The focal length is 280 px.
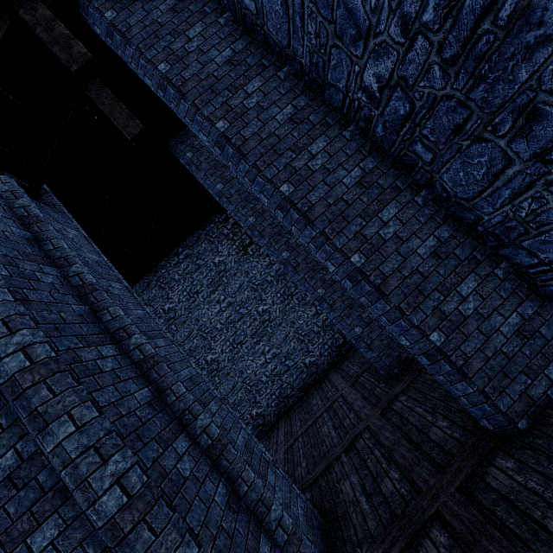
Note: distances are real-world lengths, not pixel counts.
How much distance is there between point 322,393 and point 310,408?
0.76 m

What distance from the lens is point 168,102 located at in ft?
15.5

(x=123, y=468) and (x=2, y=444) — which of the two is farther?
(x=2, y=444)

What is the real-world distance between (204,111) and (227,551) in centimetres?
568

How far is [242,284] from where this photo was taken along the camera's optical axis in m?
14.4

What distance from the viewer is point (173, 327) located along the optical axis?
14.1 m

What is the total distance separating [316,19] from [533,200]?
3.39m

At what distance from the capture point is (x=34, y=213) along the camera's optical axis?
14.6 ft

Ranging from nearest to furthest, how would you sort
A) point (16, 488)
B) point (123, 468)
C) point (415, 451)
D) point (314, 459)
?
point (123, 468)
point (16, 488)
point (415, 451)
point (314, 459)

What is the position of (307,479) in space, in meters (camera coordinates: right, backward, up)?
(0.73, -6.61, -4.84)

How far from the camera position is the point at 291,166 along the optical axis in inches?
167

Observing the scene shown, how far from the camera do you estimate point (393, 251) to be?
3982 mm

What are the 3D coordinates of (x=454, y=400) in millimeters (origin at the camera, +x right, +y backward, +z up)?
(3211, -4977, -2232)

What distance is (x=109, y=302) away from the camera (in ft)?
13.7

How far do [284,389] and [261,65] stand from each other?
12.6 meters

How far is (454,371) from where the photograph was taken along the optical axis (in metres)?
3.73

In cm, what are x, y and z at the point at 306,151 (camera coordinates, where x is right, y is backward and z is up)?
(46, -429, 194)

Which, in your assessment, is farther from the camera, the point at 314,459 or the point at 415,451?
the point at 314,459

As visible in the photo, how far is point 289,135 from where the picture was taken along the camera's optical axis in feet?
14.2

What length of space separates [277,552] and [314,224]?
165 inches

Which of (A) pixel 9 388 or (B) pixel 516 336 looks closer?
(A) pixel 9 388

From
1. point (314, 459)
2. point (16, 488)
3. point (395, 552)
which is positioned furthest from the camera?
point (314, 459)

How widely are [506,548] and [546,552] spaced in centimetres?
32
